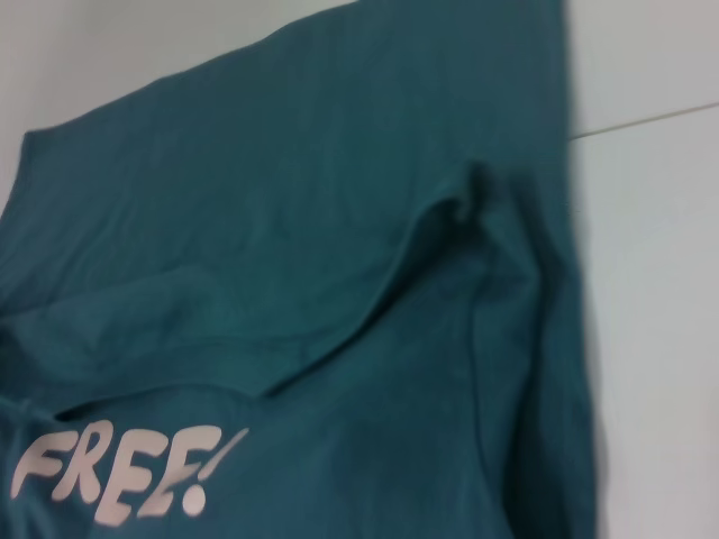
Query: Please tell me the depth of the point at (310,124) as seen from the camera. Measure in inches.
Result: 18.6 in
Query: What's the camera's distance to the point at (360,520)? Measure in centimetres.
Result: 28.2 cm
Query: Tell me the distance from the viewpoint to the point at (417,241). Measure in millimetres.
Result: 334 mm
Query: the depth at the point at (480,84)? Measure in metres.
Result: 0.407 m
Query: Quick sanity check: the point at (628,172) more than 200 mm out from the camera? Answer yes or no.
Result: yes
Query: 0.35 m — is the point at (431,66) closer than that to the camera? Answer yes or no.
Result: no
